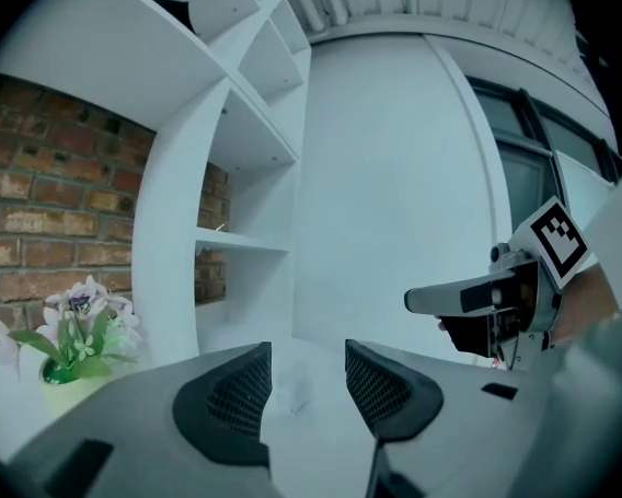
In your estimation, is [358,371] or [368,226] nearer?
[358,371]

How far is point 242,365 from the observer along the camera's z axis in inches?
2.52

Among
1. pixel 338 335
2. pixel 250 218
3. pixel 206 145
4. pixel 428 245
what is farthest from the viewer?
pixel 338 335

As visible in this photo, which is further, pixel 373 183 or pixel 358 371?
pixel 373 183

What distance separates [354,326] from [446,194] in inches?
26.32

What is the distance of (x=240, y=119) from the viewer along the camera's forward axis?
0.258 metres

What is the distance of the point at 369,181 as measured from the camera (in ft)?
2.189

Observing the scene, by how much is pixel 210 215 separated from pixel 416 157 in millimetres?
839

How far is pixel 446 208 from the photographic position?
1.827 ft

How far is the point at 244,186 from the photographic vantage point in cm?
46.8

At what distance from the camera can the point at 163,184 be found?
5.25 inches

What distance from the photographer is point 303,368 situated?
0.286 m

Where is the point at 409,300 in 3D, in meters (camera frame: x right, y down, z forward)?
(0.097, 0.050, 0.147)

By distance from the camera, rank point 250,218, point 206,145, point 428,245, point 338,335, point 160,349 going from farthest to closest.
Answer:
point 338,335, point 428,245, point 250,218, point 206,145, point 160,349

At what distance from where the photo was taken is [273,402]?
0.621 ft

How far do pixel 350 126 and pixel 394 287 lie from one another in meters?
0.770

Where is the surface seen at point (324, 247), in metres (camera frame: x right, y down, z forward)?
(0.059, -0.005, 0.712)

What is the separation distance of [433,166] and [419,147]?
108 millimetres

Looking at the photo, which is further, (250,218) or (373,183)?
(373,183)

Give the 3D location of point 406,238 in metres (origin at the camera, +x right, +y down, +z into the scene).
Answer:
(0.374, -0.047, 0.602)

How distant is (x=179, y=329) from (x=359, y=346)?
189 millimetres

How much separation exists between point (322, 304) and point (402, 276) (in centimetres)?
35.0

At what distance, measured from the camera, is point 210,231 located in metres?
0.188
